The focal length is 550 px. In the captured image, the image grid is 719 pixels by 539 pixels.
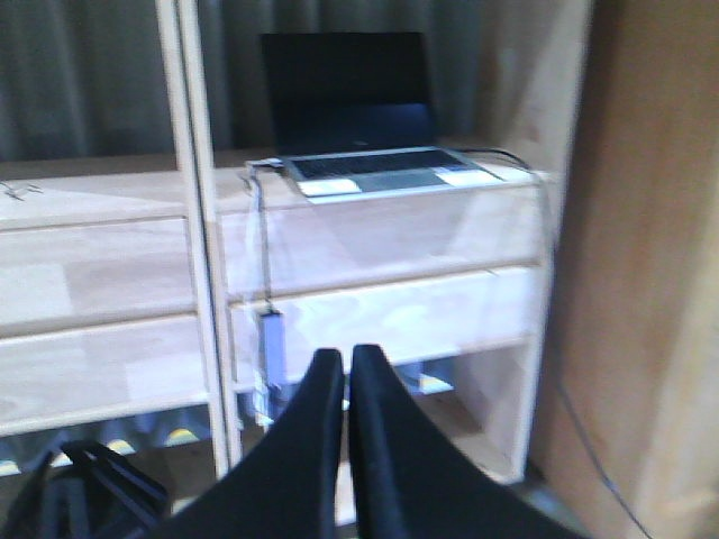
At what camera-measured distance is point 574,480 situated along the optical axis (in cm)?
120.7

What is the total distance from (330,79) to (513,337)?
567 millimetres

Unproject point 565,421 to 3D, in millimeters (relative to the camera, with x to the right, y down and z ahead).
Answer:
(469, 373, 1201)

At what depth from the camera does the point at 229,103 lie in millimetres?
1085

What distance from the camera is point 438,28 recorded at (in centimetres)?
115.1

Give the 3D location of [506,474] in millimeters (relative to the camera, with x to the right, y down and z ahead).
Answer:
(339, 481, 1191)

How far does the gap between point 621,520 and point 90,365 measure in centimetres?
100.9

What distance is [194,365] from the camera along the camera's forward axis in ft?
2.801

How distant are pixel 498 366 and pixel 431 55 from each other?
0.671 m

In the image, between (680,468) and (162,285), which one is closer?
(162,285)

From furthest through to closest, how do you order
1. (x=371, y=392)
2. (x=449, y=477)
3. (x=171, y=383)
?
(x=171, y=383) > (x=371, y=392) > (x=449, y=477)

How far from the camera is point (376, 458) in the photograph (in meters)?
0.076

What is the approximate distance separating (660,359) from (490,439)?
17.93 inches

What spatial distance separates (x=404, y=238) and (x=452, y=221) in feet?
0.273

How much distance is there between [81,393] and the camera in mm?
822

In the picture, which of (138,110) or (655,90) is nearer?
(655,90)

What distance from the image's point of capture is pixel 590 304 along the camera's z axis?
1.075 m

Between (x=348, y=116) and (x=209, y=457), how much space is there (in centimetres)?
78.2

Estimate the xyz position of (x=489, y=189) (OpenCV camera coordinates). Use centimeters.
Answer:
(22.9, -9.3, 89.4)

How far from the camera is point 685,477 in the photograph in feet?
3.488

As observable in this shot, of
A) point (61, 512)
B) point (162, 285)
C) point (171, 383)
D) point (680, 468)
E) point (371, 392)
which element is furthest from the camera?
point (680, 468)

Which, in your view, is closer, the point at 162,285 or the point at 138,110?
the point at 162,285

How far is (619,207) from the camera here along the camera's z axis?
3.185 ft
